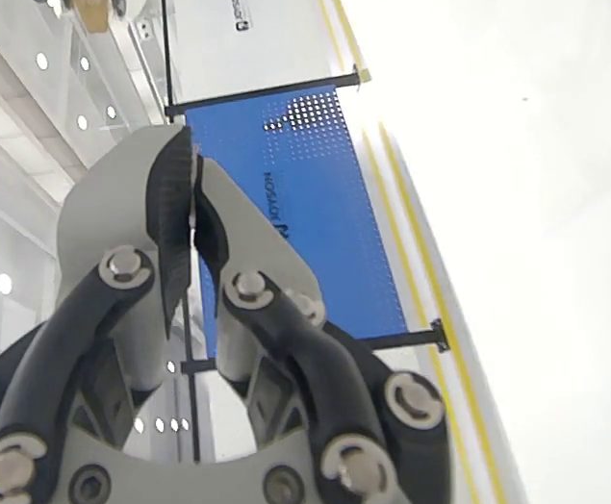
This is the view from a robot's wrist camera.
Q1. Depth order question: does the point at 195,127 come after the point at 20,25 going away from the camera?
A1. No.

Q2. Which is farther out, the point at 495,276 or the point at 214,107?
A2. I think the point at 214,107.

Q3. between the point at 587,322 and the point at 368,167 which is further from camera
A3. The point at 368,167 lies farther out.

